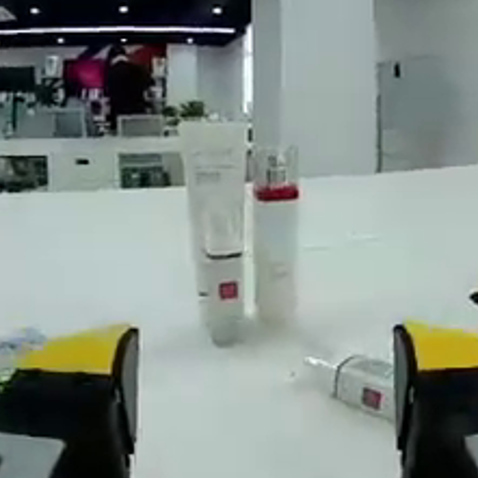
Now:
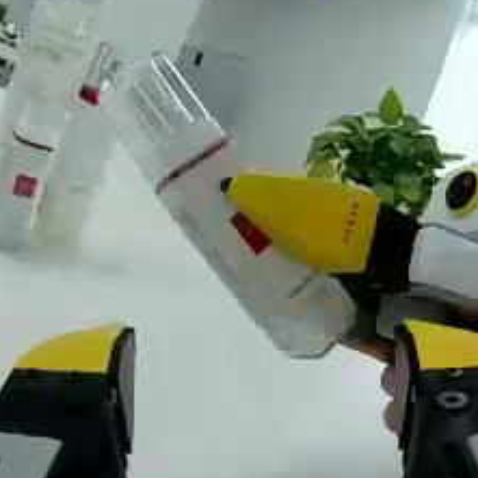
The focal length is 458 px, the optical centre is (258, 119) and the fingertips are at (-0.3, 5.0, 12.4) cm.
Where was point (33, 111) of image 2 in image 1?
[214, 229]
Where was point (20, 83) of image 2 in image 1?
[195, 209]
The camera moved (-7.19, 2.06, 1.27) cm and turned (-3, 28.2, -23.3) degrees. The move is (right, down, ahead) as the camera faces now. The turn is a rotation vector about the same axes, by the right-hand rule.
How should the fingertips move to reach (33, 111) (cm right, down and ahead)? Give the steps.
In image 1: (214, 229)
Lens distortion: too large to triangulate
Estimated depth ≈ 28.7 cm
Right of the camera ≈ -15.4 cm
Down from the camera ≈ -0.5 cm
From the fingertips = (right, down, depth) - fingertips = (-15.4, -0.5, 28.7) - (-0.3, 5.0, 12.4) = (-15.1, -5.5, 16.3) cm
Between the fingers? no
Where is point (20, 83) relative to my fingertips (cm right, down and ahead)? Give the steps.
In image 1: (195, 209)
Lens distortion: too large to triangulate
Estimated depth ≈ 29.1 cm
Right of the camera ≈ -16.7 cm
Down from the camera ≈ -2.5 cm
From the fingertips = (right, down, depth) - fingertips = (-16.7, -2.5, 29.1) - (-0.3, 5.0, 12.4) = (-16.4, -7.5, 16.7) cm
Between the fingers? no
